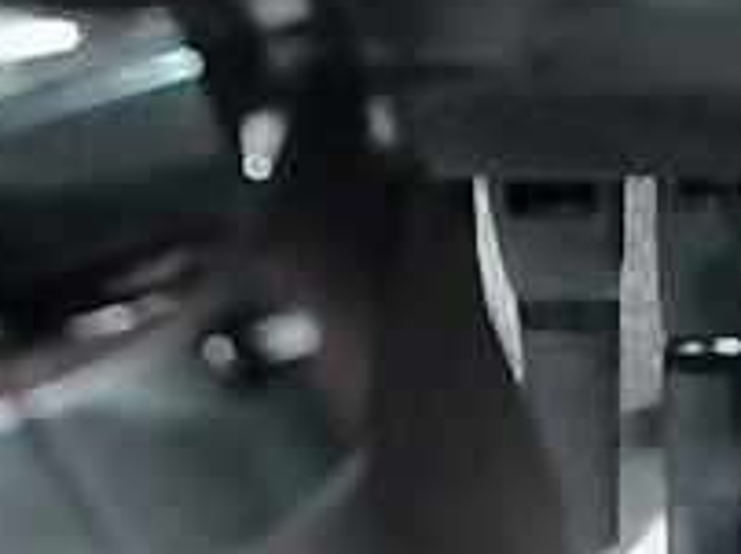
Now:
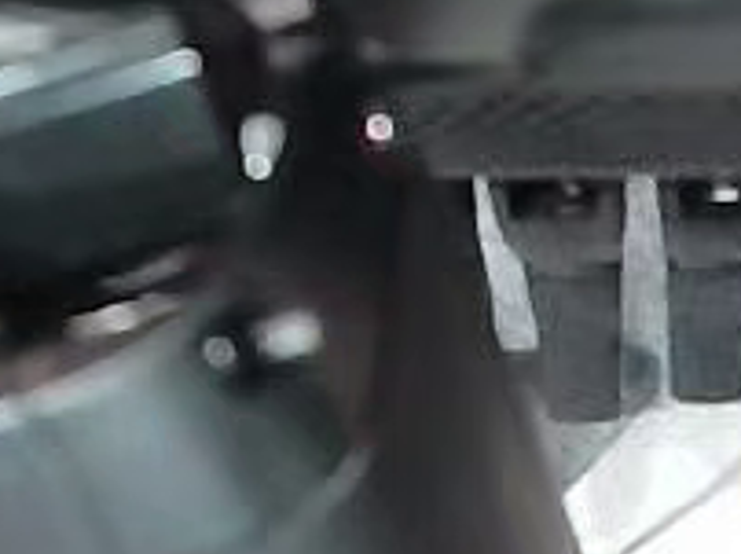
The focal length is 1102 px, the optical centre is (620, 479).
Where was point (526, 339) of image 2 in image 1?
out of view
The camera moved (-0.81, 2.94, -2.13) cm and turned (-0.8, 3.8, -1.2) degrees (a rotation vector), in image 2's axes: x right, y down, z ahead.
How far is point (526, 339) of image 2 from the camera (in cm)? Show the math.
Match in image 1: out of view, so can't triangulate
Depth by eye ≈ 14.2 cm
